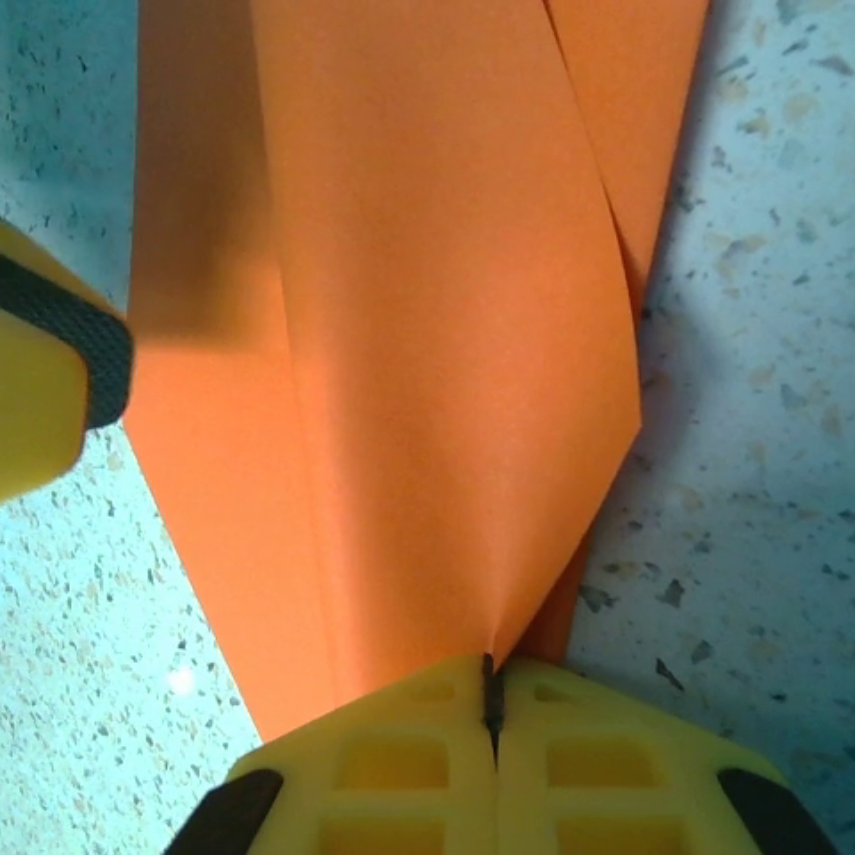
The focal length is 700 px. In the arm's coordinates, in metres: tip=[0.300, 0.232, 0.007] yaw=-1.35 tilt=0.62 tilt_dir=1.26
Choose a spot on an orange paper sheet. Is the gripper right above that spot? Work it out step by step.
Orange paper sheet: pixel (398, 209)
Going straight down, the gripper lands at: (507, 687)
Gap right in the image ≈ -0.011 m
Gap up in the image ≈ 0.062 m
Image right, in the arm's axes = (cos(yaw), sin(yaw)) = (cos(-1.35), sin(-1.35)) = (0.219, -0.976)
Image up, in the arm's axes = (-sin(yaw), cos(yaw)) = (0.976, 0.219)
Move = gap right × image right + gap up × image up = -0.011 × (0.219, -0.976) + 0.062 × (0.976, 0.219) = (0.058, 0.024) m
Goal = tip + move = (0.300, 0.232) + (0.058, 0.024) = (0.358, 0.256) m
Length of the move = √(0.058² + 0.024²) = 0.063 m
Lined up (within 0.02 m)? 0.063 ≥ 0.02, so no
